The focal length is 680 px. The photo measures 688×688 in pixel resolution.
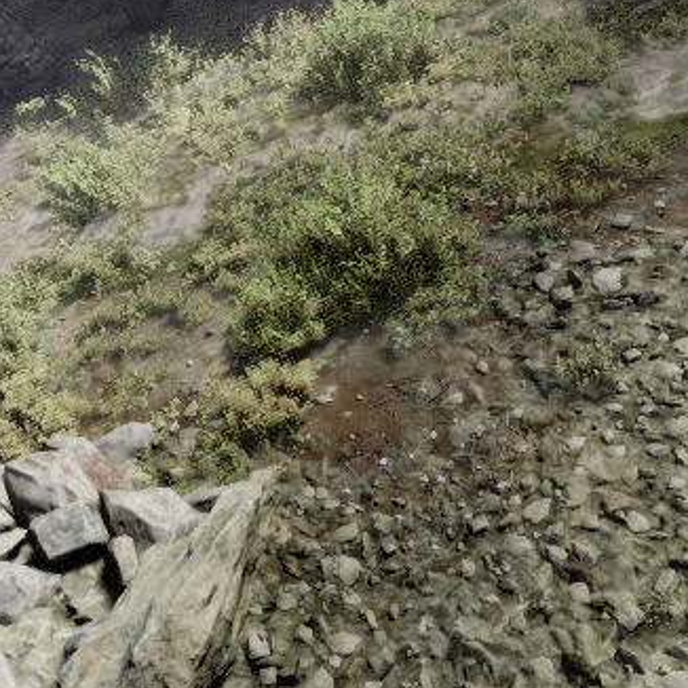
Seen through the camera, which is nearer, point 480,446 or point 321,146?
point 480,446

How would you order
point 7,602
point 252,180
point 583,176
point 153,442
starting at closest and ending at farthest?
point 7,602, point 153,442, point 583,176, point 252,180

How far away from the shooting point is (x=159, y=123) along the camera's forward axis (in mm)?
9506

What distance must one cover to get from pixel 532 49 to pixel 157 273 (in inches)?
195

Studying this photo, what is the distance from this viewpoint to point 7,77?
12031 millimetres

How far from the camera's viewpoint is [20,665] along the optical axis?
13.9ft

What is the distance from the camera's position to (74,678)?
3.46m

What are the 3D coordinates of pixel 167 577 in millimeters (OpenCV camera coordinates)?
(-1099, 1480, 4153)

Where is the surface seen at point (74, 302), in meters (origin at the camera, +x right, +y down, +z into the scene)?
(-2.76, -0.35, 7.47)

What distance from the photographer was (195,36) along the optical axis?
11.5 meters

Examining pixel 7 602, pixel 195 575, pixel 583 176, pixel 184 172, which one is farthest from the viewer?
pixel 184 172

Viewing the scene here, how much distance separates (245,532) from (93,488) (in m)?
1.70

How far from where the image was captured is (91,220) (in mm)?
8463

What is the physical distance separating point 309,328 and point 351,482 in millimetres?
1659

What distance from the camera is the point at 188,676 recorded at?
3482mm

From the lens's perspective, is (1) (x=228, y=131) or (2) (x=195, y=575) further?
(1) (x=228, y=131)

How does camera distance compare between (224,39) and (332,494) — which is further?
(224,39)

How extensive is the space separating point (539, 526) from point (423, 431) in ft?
3.93

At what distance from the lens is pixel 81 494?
5112mm

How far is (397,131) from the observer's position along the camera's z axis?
7966 millimetres

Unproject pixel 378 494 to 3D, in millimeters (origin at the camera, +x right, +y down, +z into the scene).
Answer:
(258, 1110, 4766)

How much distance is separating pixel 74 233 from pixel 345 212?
11.8 feet

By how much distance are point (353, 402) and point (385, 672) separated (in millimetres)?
2233
